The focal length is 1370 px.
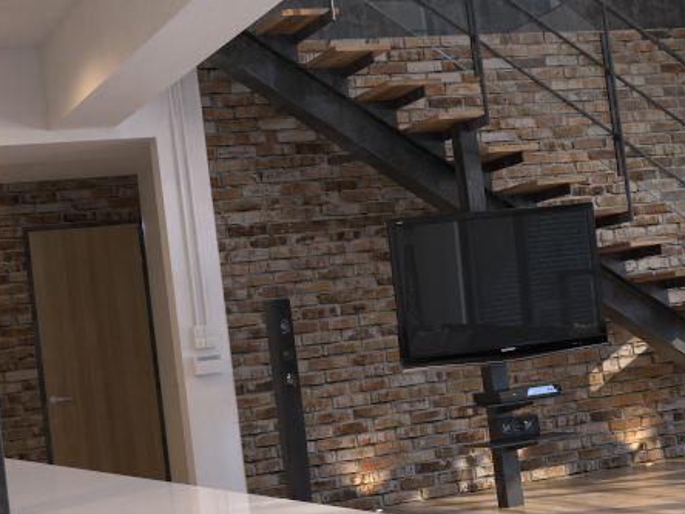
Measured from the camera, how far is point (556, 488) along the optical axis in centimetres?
762

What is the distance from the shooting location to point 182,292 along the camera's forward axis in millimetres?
7291

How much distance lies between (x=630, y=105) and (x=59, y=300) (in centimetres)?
377

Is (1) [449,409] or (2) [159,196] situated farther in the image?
(1) [449,409]

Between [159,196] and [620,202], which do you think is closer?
[159,196]

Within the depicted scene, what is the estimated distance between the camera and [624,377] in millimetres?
8392

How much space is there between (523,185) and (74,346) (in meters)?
3.20

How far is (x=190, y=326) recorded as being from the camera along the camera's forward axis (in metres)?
7.29

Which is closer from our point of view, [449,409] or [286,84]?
[286,84]

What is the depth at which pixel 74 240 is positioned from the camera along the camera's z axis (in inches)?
348

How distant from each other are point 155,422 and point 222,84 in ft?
8.38

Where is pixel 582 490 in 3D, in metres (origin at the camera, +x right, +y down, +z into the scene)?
(1.29, 1.26, 7.43)

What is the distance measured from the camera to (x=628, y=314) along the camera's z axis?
789 cm

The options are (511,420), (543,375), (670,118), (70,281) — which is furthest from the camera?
(70,281)

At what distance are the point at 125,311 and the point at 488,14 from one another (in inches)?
128

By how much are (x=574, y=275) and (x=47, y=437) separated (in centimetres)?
358

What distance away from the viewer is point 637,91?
24.4 feet

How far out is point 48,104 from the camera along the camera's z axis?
23.1 ft

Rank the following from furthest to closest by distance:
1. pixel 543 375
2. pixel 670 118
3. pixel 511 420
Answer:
pixel 543 375
pixel 670 118
pixel 511 420

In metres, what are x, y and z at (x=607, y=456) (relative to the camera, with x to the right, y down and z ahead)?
(1.58, 1.19, 8.28)

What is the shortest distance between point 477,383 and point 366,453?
32.0 inches

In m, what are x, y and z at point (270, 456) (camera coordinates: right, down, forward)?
(-0.39, 1.08, 7.39)

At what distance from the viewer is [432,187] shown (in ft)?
24.5
